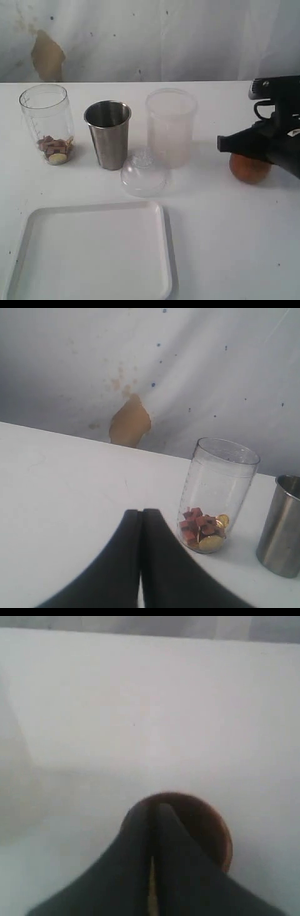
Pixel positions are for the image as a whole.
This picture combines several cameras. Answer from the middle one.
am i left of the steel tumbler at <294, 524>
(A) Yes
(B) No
A

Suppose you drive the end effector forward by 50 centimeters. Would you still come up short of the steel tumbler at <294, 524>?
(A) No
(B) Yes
A

